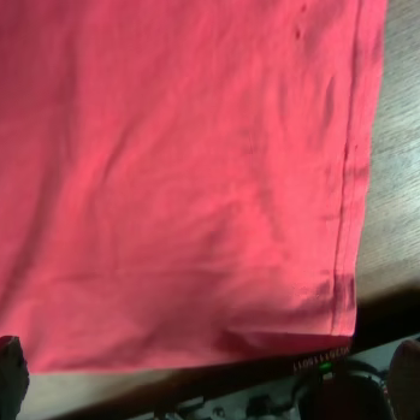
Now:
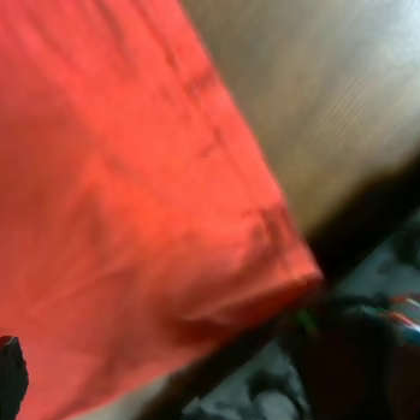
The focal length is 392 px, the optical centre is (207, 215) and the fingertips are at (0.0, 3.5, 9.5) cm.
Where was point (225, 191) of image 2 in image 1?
[322, 250]
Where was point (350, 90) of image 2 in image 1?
out of view
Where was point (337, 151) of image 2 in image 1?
[406, 258]
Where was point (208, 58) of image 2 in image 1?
[369, 162]
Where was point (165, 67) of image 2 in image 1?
[340, 154]
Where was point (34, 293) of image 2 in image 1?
[133, 258]
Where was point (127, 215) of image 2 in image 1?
[245, 234]
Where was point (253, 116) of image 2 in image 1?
[369, 210]
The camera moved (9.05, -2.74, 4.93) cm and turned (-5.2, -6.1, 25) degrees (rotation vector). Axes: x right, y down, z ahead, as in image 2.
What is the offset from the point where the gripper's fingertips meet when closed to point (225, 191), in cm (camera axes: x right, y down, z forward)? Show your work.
Same point in image 1: (322, 250)
Lens distortion: small
Without the rotation = (322, 250) rotated by (5.2, 6.1, -25) degrees = (364, 153)
Disparity in x = 364 - 225 = 139 px
Pixels from centre = 364 - 207 = 157 px
Depth = (focal length · move right - pixels from centre · move ahead) / disparity = (392 · 9.05 - 157 · 4.93) / 139 = (3547.6 - 774.01) / 139 = 2773.59 / 139 = 20.0 cm
Right of the camera = (x - centre x) · depth / focal length = (225 - 207) · 20.0 / 392 = 0.9 cm
Down from the camera = (y - centre y) · depth / focal length = (191 - 215) · 20.0 / 392 = -1.2 cm
Offset = (right, down, depth) - fingertips = (0.9, -1.2, 20.0) - (0.0, 3.5, 9.5) = (0.9, -4.7, 10.5) cm
Between the fingers? no
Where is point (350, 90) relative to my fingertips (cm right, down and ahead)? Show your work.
Same point in image 1: out of view, so can't triangulate
Depth ≈ 17.7 cm
Right of the camera = (x - centre x) · depth / focal length = (350 - 207) · 17.7 / 392 = 6.5 cm
Down from the camera = (y - centre y) · depth / focal length = (90 - 215) · 17.7 / 392 = -5.6 cm
Offset = (right, down, depth) - fingertips = (6.5, -5.6, 17.7) - (0.0, 3.5, 9.5) = (6.5, -9.1, 8.2) cm
Between the fingers? no
